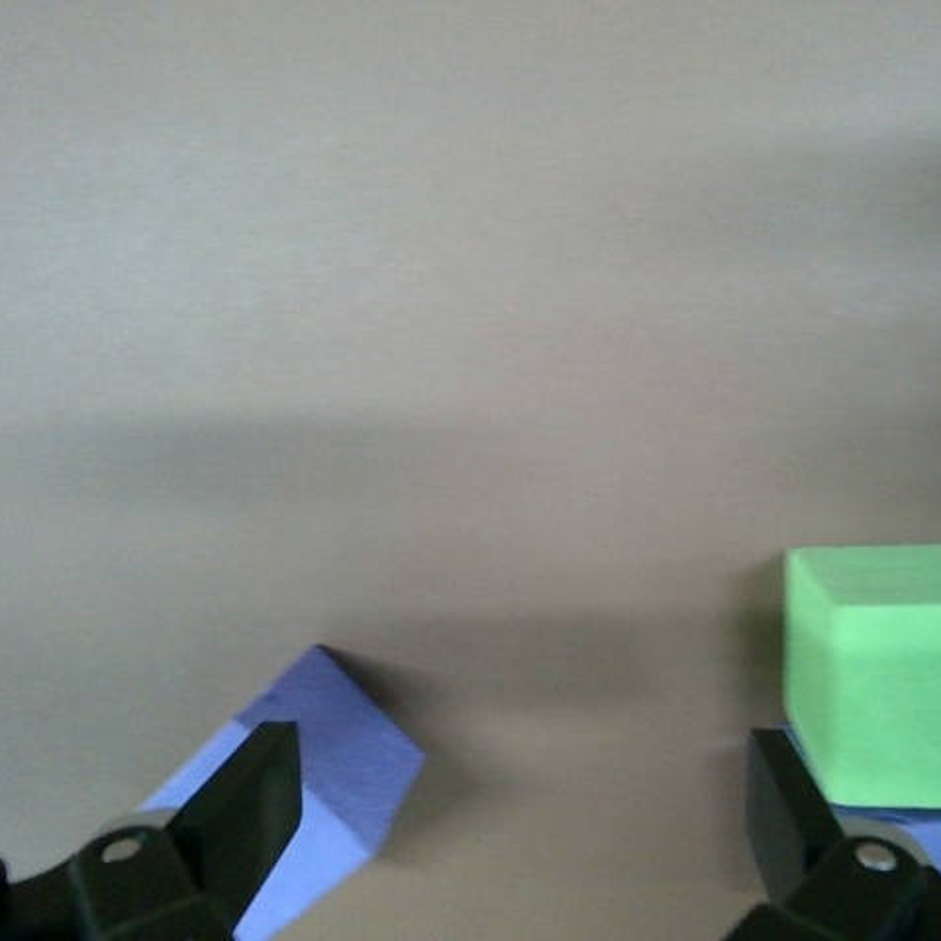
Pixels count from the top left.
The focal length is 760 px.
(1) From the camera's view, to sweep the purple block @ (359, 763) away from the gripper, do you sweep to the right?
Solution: no
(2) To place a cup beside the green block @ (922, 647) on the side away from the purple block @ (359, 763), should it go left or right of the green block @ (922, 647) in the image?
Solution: right
